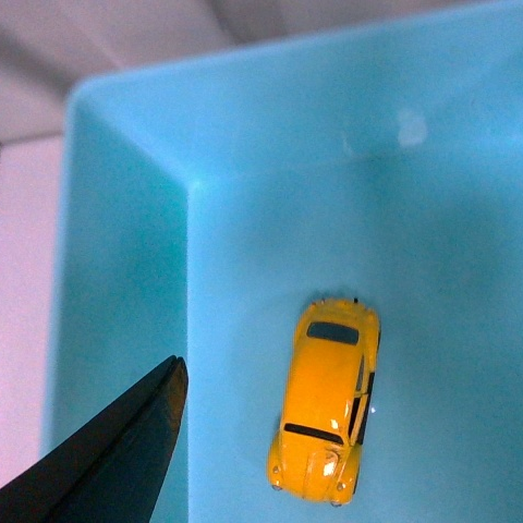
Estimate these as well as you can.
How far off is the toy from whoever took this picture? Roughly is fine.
8 in
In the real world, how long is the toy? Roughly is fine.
4 in
